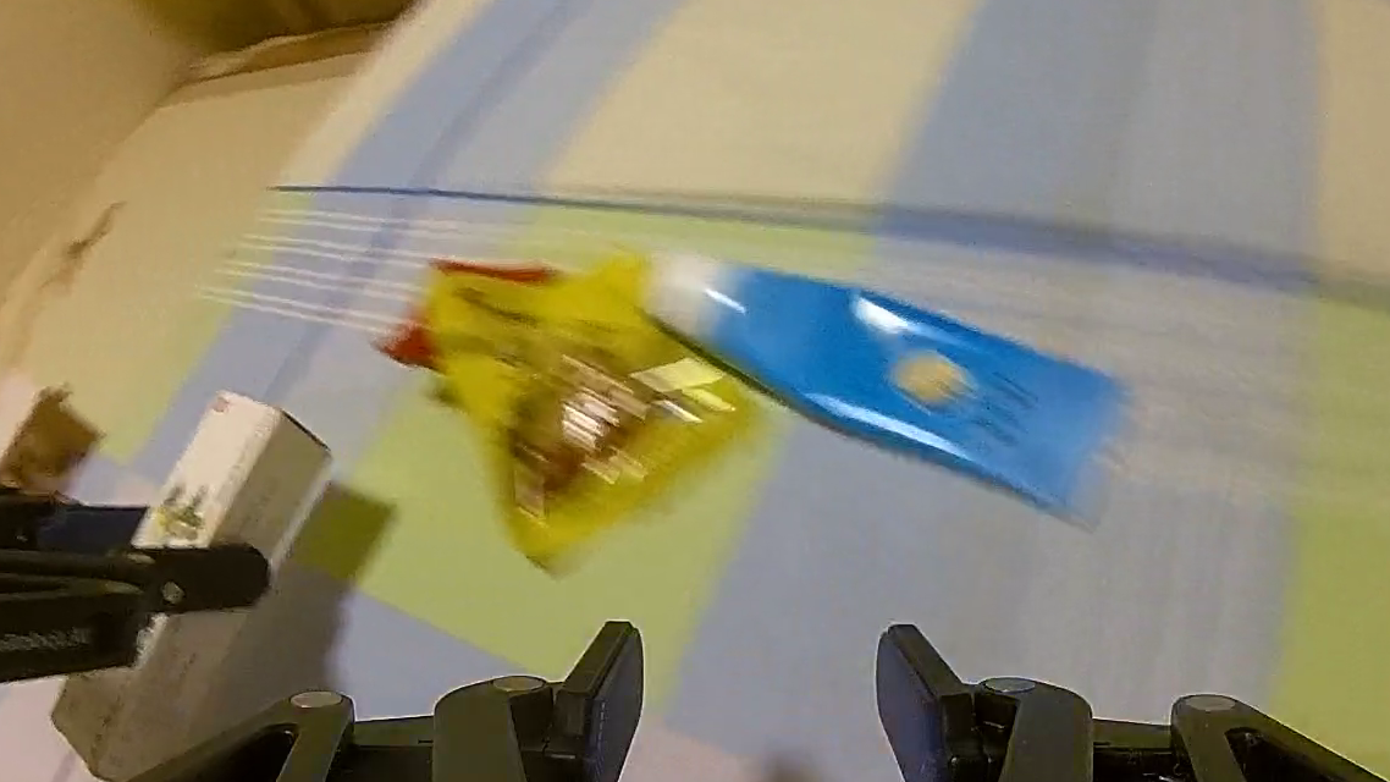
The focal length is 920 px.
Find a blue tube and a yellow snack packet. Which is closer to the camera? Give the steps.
Blue tube: at (1029, 422), depth ≈ 23.9 cm
Yellow snack packet: at (588, 405), depth ≈ 26.8 cm
Compare the depths: 23.9 < 26.8
Closer to the camera: blue tube
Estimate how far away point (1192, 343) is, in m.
0.240
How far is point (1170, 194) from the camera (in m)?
0.270
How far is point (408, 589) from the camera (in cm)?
26.7
